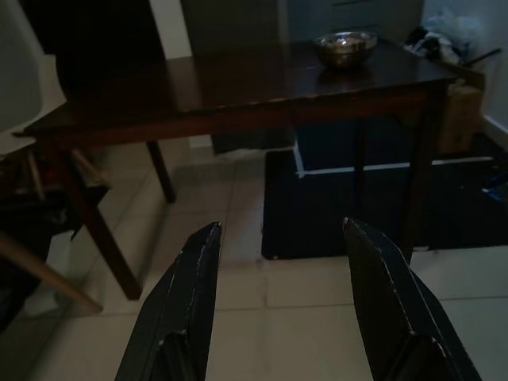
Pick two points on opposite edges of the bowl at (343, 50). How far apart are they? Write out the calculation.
Actual size: about 13.1 cm
Opposite edges: (316, 50), (372, 50)
Apparent size = 372 - 316 = 56 px
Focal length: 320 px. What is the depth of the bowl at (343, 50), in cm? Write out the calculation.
Depth = focal length * actual size / apparent size = 320 * 13.1 / 56 = 74.9 cm
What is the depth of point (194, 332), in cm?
7.2
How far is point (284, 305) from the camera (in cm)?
97.6
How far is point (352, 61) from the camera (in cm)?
76.7
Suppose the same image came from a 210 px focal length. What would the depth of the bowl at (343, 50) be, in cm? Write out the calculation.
Depth = focal length * actual size / apparent size = 210 * 13.1 / 56 = 49.1 cm
